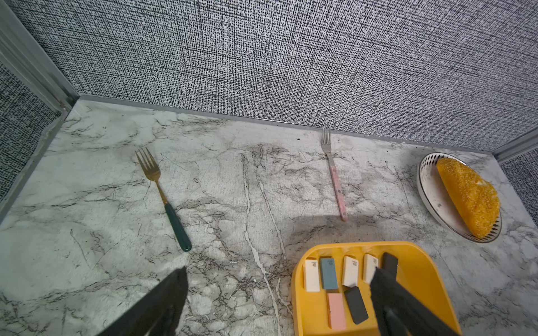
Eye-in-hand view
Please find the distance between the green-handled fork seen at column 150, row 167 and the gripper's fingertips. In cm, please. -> Estimated at 33.6 cm.
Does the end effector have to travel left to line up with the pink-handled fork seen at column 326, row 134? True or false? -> False.
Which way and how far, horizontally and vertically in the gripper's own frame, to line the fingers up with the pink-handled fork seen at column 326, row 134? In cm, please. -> To line the gripper up with the pink-handled fork seen at column 326, row 134 in its own frame, it should move 12.5 cm to the right and 4.5 cm down.
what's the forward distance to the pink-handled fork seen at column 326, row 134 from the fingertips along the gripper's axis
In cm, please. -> About 38.5 cm, forward only.
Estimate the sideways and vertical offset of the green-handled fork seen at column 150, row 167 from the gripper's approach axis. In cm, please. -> Shift 22.5 cm to the left and 5.8 cm down.
